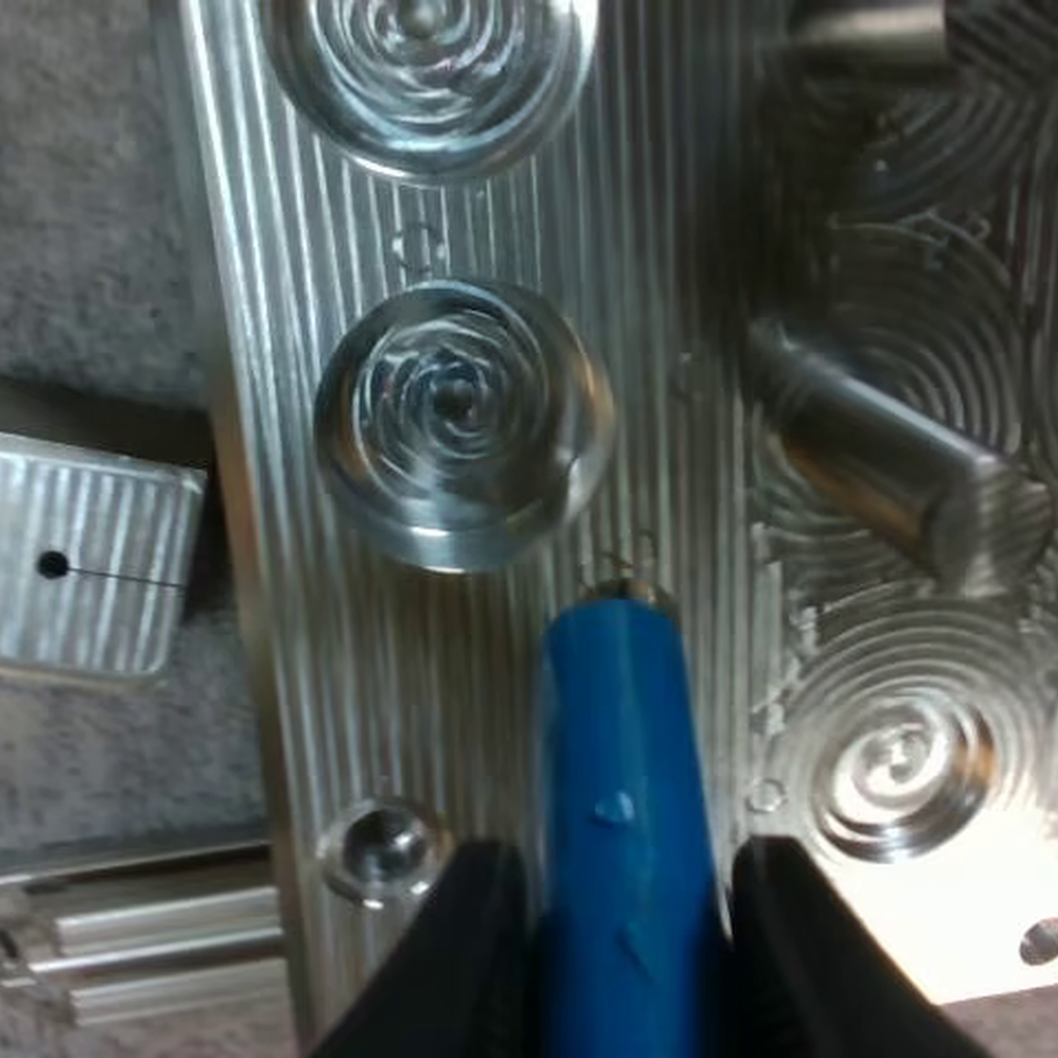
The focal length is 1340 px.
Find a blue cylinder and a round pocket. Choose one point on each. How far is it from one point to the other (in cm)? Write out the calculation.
Blue cylinder: pixel (627, 752), depth ≈ 11.9 cm
Round pocket: pixel (463, 422), depth ≈ 18.8 cm
Gap in the image plane ≈ 4.1 cm
Depth gap = 18.8 - 11.9 = 6.9 cm
Straight-line distance = √(gap in the image plane² + depth gap²) = √(4.1² + 6.9²) = 8.0 cm
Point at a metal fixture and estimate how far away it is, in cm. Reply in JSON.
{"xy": [267, 333], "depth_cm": 17.3}
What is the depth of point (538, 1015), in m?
0.102
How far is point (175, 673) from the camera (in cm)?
24.7
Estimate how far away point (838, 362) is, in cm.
18.9
